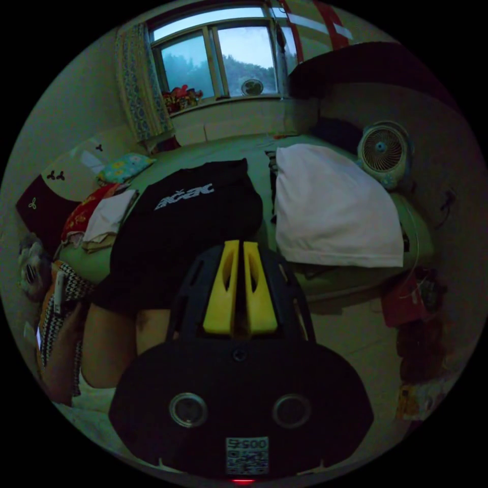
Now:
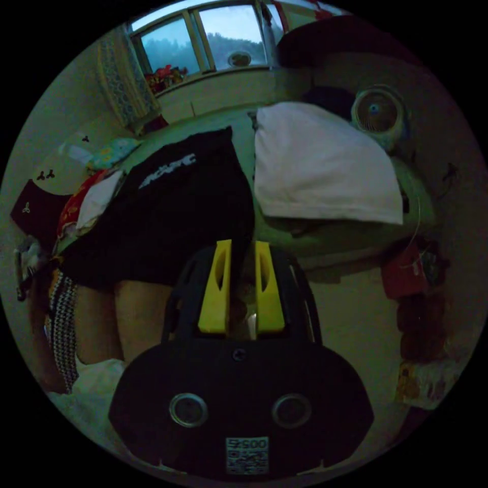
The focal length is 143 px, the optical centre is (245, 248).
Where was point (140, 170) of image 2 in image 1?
[155, 191]
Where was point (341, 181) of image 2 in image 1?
[353, 232]
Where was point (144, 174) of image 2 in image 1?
[160, 196]
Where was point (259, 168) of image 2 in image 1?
[281, 215]
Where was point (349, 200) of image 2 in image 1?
[359, 249]
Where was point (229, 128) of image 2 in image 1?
[244, 160]
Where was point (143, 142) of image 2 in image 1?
[155, 161]
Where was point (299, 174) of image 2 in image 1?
[317, 224]
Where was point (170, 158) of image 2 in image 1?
[186, 184]
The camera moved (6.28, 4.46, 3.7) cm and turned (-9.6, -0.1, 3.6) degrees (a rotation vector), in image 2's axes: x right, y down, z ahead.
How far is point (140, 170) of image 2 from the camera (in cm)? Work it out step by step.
Match in image 1: (155, 191)
Lens distortion: too large to triangulate
Depth ~ 79.4 cm
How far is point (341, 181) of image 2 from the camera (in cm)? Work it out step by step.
Match in image 1: (353, 232)
Lens distortion: too large to triangulate
Depth ~ 28.2 cm
